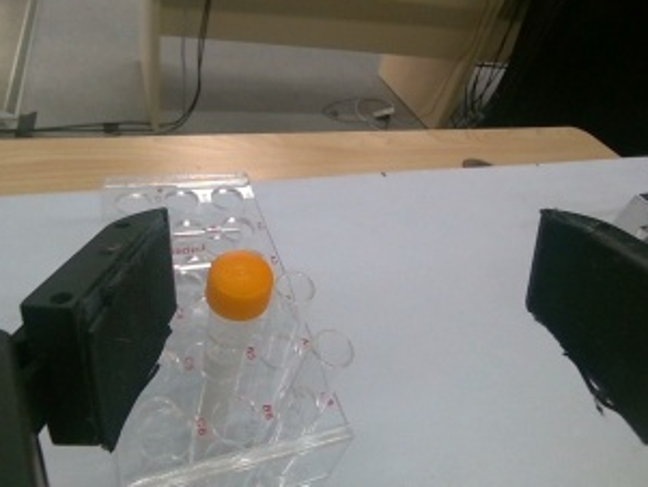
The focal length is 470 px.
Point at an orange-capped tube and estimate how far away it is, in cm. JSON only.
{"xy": [237, 287], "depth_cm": 14.3}
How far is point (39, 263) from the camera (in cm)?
28.1
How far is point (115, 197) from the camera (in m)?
0.24
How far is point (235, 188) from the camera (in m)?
0.26
